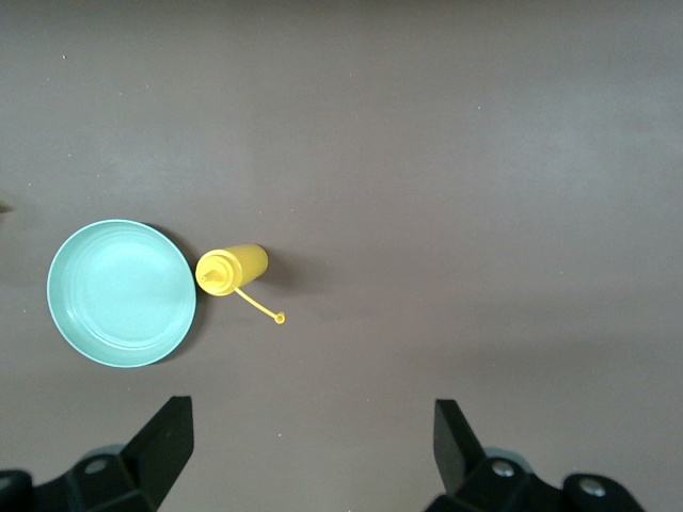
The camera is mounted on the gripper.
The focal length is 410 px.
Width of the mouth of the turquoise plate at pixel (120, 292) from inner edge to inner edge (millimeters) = 187
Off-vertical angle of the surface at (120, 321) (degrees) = 88
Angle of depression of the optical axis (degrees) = 84
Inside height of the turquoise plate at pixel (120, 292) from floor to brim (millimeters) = 19
